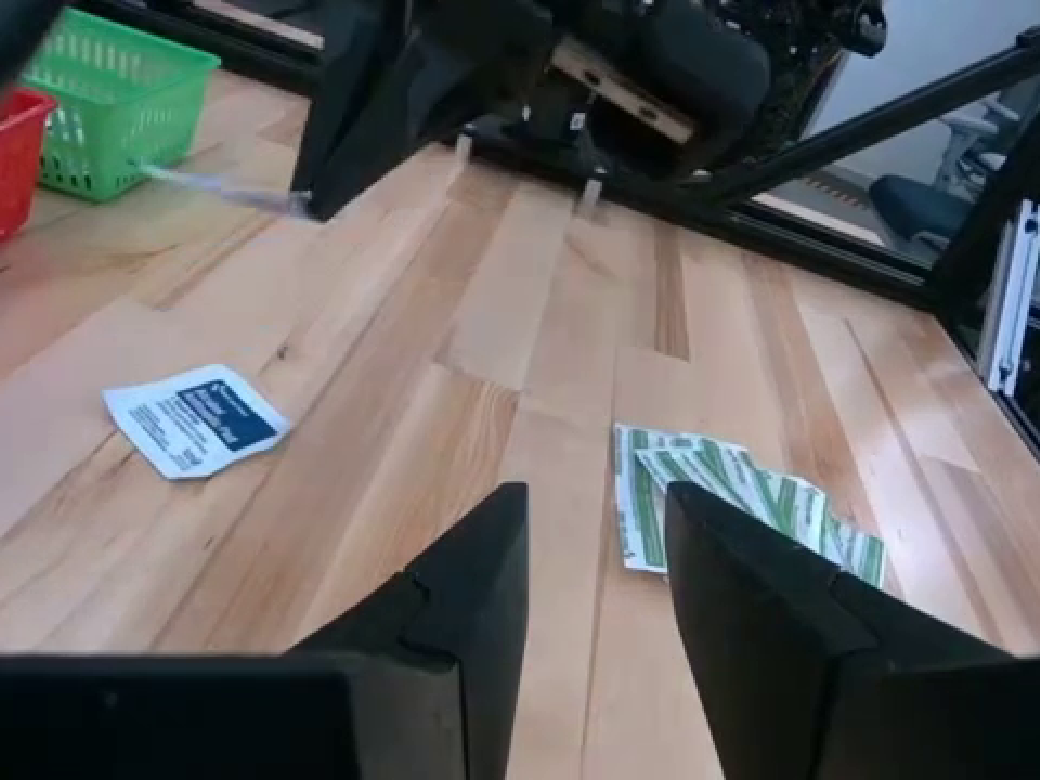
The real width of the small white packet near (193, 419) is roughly 1.9 inches.
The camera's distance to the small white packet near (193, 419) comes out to 9.9 inches.
